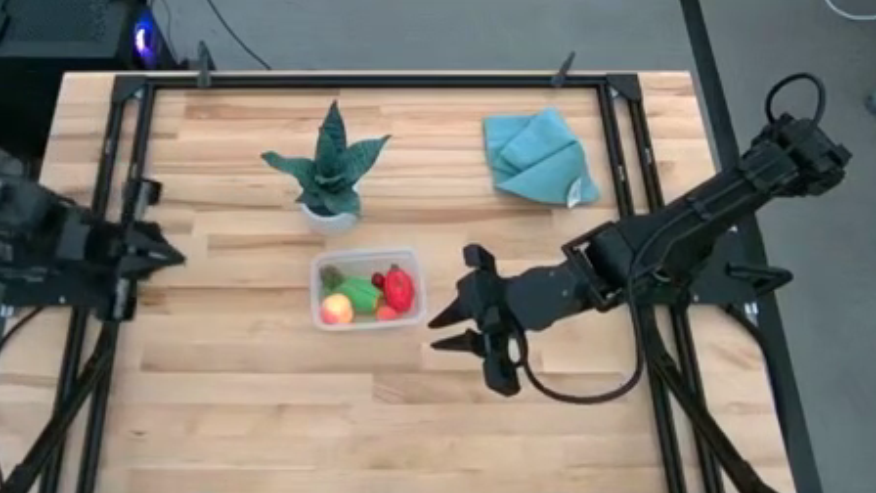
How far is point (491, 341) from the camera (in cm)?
71.7
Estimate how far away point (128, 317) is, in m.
0.79
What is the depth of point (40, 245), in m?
0.83
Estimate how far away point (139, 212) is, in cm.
78.5
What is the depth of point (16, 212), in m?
0.72
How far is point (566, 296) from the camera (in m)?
0.61
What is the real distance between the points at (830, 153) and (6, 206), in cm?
93.7
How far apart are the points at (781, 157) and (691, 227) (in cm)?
11.7
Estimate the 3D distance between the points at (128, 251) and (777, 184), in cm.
74.0
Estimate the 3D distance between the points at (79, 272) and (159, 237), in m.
0.21
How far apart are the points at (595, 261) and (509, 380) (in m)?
0.16
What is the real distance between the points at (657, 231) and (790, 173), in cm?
14.4
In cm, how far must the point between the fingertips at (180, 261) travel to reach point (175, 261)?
0.7
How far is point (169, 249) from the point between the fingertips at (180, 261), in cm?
2.1
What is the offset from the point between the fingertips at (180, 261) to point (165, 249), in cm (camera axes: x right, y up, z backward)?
-1.9, 1.4, -0.1
